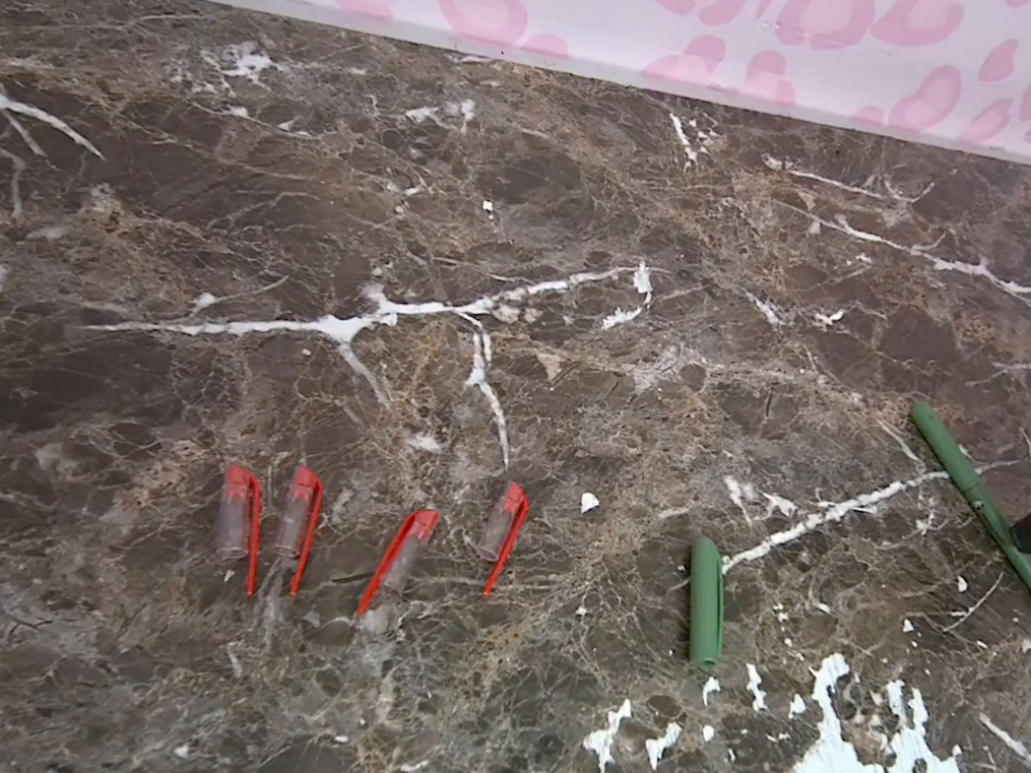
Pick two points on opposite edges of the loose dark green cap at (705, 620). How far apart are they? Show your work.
True span ≈ 5.9 cm
Edge pixels: (705, 667), (707, 537)
Span in pixels = sqrt((707 - 705)^2 + (667 - 537)^2) = 130 px
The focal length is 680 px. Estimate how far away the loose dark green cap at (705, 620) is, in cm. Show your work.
Depth = focal length * true span / span in pixels = 680 * 5.9 / 130 = 30.9 cm
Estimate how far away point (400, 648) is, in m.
0.284
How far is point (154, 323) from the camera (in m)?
0.301
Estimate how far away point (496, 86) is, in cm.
43.0
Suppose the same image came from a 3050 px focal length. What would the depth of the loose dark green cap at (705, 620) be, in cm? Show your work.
Depth = focal length * true span / span in pixels = 3050 * 5.9 / 130 = 138.4 cm
